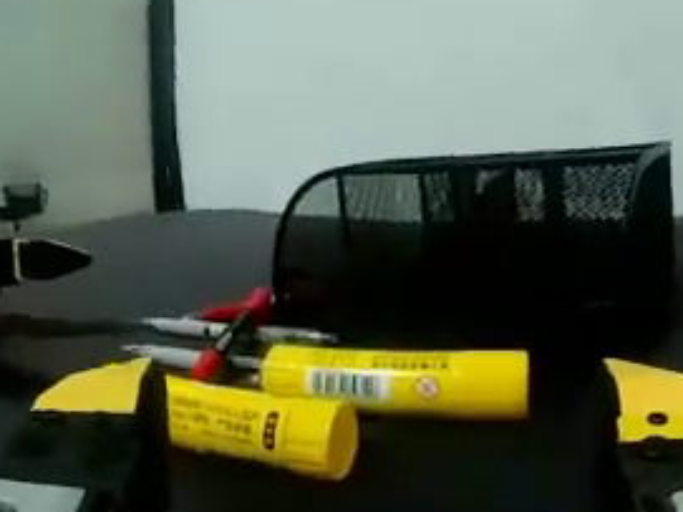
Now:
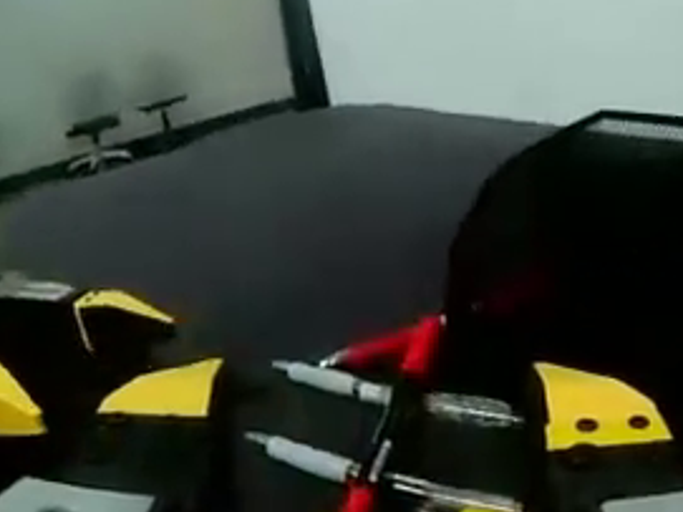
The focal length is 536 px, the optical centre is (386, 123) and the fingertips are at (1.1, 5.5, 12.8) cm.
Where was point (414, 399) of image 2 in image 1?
[250, 329]
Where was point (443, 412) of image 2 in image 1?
[271, 334]
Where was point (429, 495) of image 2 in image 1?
[260, 364]
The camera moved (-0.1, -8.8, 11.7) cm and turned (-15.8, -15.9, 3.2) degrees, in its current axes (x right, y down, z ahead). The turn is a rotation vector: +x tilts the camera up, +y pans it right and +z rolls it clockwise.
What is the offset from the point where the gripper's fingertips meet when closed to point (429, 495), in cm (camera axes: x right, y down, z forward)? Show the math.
Same point in image 1: (260, 364)
Lens distortion: too large to triangulate
Estimated depth ≈ 16.4 cm
Right of the camera ≈ 1.6 cm
Down from the camera ≈ 13.8 cm
From the fingertips = (right, down, depth) - fingertips = (1.6, 13.8, 16.4) - (1.1, 5.5, 12.8) = (0.5, 8.3, 3.6) cm
Is that point where the fingertips would close? no
